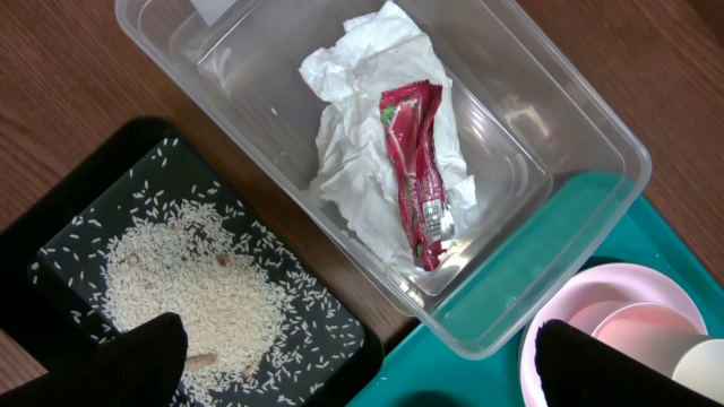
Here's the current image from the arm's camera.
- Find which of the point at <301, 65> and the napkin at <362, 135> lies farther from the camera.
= point at <301, 65>
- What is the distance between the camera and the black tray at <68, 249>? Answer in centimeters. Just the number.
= 29.9
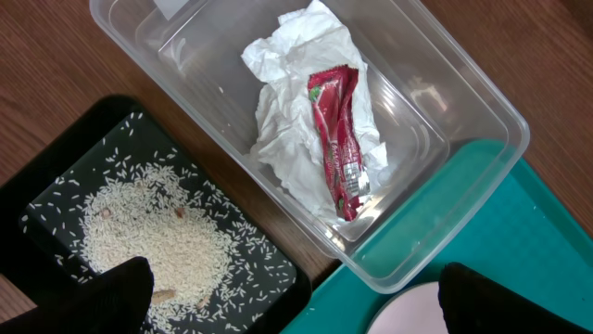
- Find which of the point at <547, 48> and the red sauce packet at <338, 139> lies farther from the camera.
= point at <547, 48>
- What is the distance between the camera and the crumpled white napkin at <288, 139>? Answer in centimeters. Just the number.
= 27.0
